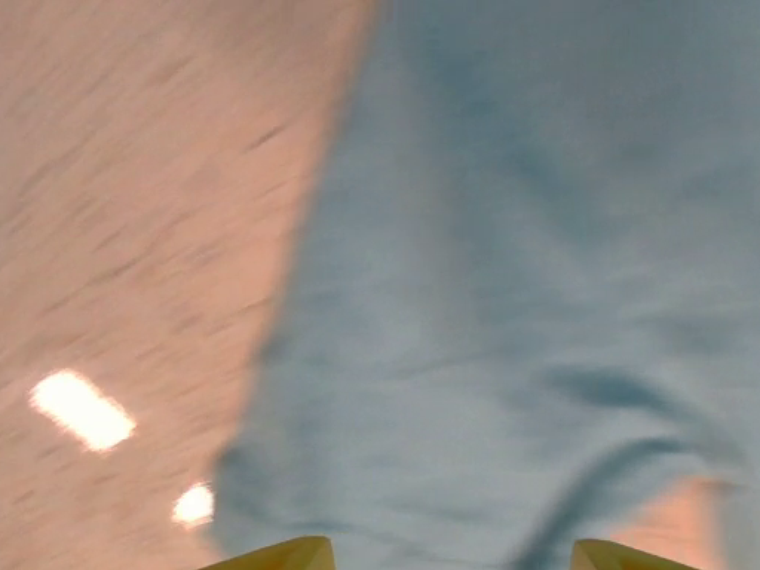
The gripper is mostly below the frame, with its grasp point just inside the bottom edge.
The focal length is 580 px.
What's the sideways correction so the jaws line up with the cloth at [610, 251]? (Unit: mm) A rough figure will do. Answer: Best guess: 58 millimeters right.
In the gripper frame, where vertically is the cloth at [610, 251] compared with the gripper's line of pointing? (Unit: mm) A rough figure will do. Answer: Jog 10 millimeters up.
